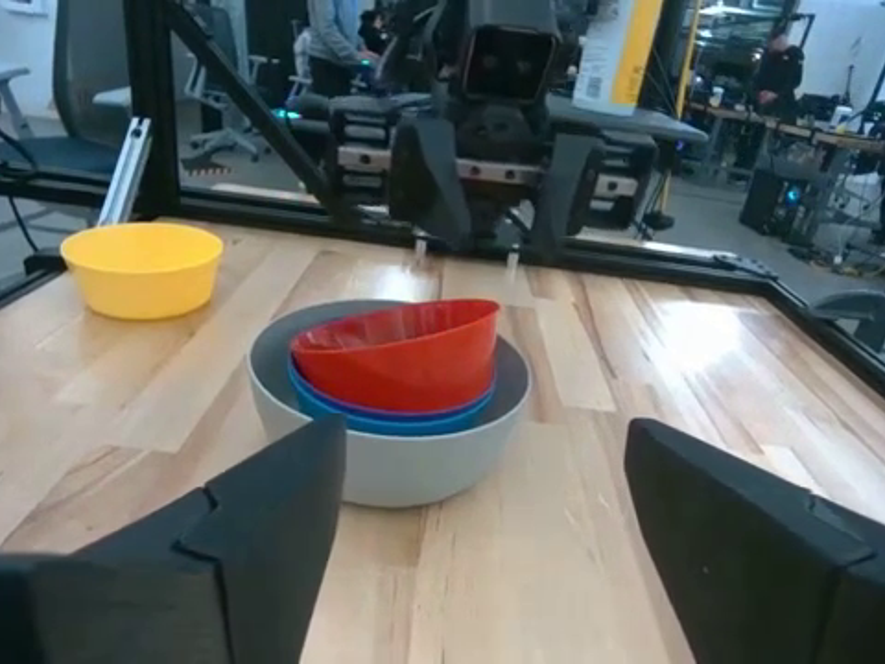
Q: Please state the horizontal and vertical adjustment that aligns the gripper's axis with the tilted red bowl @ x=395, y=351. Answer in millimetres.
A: left 32 millimetres and down 49 millimetres
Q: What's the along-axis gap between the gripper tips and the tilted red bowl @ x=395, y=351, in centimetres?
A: about 16.4 centimetres
